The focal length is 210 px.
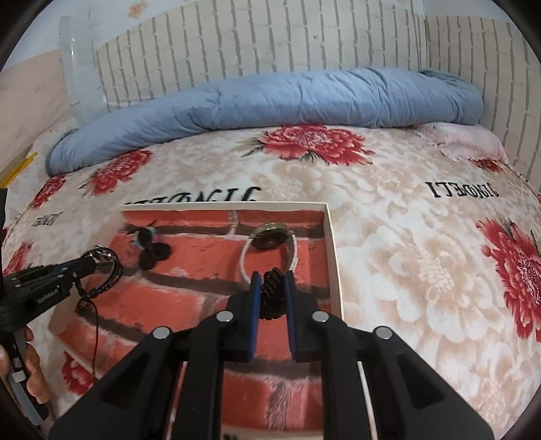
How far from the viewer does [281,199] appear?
1.023 feet

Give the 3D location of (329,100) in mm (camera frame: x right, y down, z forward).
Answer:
(165, -347, 506)

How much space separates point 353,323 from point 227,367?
4.70 inches

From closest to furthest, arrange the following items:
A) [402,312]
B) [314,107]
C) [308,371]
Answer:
[308,371]
[402,312]
[314,107]

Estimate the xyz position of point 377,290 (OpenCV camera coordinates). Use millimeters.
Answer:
(107, 69, 183)

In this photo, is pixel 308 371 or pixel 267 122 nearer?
pixel 308 371

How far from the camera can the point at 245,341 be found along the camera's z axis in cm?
6.5

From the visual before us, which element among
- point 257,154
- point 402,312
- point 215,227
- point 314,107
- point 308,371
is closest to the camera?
point 308,371

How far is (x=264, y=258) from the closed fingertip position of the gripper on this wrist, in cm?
10.1

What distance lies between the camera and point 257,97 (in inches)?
20.88

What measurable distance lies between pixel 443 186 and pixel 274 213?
347 millimetres

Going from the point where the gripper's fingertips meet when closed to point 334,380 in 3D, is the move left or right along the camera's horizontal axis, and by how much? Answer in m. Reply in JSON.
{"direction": "right", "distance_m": 0.016}

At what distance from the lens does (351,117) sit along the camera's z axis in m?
0.523

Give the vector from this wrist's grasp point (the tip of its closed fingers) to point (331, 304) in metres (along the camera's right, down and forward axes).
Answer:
(0.056, 0.041, 0.052)

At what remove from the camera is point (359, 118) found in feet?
1.714

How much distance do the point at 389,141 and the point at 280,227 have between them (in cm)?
45.4

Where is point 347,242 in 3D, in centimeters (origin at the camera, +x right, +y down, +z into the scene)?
(8.8, 2.4, 23.1)

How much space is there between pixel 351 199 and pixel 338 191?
2.3cm

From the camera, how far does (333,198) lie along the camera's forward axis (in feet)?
0.918

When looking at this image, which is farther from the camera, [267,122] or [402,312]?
[267,122]

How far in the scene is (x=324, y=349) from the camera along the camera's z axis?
60mm

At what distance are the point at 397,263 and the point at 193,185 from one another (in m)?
0.342

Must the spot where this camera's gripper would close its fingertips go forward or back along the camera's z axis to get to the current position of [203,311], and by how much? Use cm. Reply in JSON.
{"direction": "forward", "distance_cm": 5.7}

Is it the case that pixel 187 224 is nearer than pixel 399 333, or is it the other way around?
pixel 399 333

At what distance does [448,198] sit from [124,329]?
52.5cm

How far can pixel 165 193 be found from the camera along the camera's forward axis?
353 mm

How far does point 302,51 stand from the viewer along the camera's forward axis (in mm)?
719
